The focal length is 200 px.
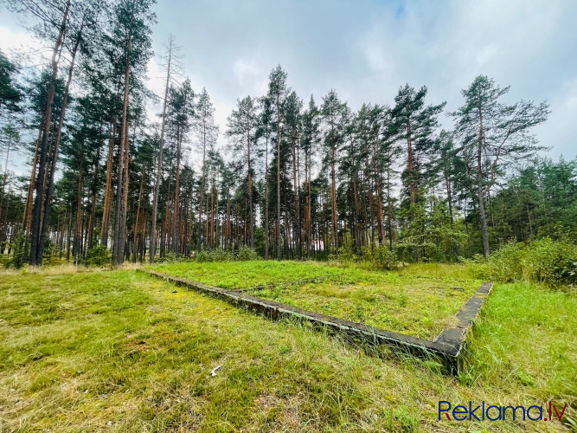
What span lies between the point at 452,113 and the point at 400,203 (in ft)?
29.6

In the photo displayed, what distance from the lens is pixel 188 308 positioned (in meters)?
3.05

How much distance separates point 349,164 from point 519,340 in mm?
15563

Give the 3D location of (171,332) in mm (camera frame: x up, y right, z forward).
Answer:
(-1279, -1284, 2184)

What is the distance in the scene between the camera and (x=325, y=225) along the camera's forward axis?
26094 millimetres

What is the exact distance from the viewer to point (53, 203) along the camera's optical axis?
1773cm

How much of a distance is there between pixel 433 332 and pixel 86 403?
290cm

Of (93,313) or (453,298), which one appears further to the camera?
(453,298)

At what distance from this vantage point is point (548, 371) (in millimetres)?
1481

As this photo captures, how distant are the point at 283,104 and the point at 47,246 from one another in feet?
67.7

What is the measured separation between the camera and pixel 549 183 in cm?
2083

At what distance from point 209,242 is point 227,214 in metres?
4.96

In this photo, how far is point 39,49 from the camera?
7.88 m

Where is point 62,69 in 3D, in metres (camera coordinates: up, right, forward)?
(6.40, -9.86, 8.67)

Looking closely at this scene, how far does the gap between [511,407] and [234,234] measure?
111 feet

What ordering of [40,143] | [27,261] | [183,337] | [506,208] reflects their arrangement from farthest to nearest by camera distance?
[506,208] > [40,143] > [27,261] > [183,337]

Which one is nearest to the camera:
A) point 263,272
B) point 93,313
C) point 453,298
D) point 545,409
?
point 545,409

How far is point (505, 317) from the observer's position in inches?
102

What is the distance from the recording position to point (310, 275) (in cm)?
634

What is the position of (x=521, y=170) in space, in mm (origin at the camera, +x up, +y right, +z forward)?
(3070, 15434, 13172)

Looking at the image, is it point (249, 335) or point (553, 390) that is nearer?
point (553, 390)

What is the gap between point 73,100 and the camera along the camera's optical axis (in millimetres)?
10039

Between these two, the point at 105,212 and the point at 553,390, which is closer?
the point at 553,390
